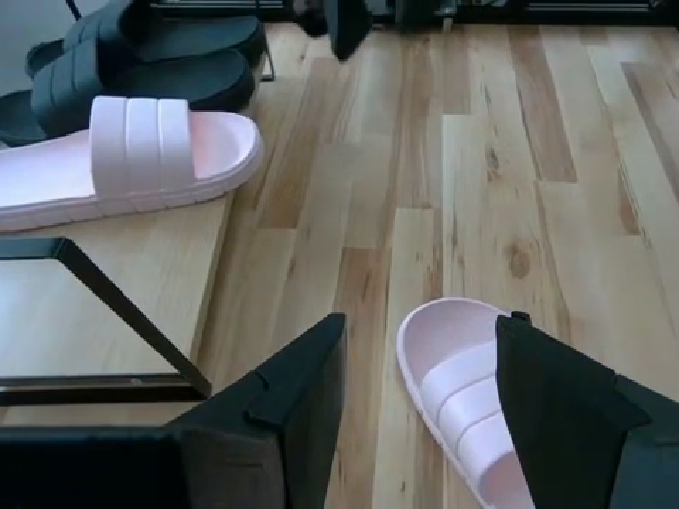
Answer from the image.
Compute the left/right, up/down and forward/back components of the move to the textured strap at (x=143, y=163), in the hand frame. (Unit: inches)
Left 7.7 in, up 0.2 in and forward 9.9 in.
